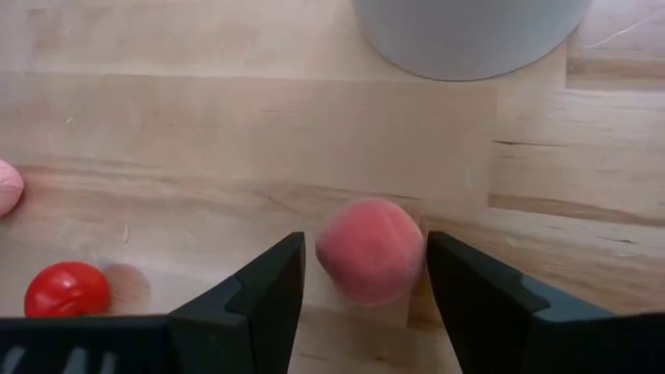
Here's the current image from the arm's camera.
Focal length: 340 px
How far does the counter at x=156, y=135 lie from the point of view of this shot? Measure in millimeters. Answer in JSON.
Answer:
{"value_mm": 158}
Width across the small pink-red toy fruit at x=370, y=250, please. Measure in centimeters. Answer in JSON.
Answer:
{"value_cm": 3.1}
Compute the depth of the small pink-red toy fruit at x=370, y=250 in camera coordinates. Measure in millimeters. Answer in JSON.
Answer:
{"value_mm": 96}
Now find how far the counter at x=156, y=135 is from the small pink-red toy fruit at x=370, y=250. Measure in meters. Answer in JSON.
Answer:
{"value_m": 0.122}
